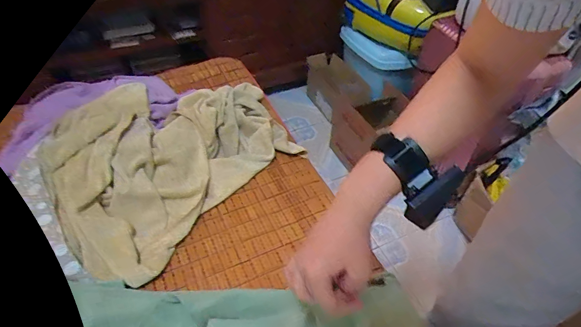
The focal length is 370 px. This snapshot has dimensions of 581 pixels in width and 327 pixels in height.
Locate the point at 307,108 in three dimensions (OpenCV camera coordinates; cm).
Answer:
(7.7, -24.7, 168.6)

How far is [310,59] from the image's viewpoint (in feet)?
5.491

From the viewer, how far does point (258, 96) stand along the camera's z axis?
836 millimetres

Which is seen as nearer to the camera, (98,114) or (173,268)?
(173,268)

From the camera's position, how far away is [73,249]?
20.34 inches

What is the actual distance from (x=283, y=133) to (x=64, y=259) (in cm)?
42.1

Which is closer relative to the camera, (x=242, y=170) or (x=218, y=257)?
(x=218, y=257)

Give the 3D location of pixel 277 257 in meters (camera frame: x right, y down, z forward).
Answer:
(-0.020, 0.145, 0.574)

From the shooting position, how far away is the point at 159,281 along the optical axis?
0.532 meters

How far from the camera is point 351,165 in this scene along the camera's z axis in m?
1.460

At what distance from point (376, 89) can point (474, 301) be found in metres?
0.989

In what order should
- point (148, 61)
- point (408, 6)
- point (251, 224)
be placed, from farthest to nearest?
point (148, 61) → point (408, 6) → point (251, 224)

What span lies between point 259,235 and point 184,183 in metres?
0.160

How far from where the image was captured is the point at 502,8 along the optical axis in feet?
0.935

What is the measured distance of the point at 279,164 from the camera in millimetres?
705

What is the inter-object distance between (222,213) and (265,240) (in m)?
0.090

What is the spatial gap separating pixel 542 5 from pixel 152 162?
0.557m

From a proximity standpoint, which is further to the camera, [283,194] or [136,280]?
[283,194]

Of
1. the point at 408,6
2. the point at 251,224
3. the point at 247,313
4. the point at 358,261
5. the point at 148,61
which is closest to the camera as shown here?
the point at 358,261

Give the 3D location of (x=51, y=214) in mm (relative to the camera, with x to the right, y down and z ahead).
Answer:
(-345, 73, 537)

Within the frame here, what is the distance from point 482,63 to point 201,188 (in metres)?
0.463

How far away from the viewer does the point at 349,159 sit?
4.818 feet

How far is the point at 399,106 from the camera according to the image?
4.647 feet
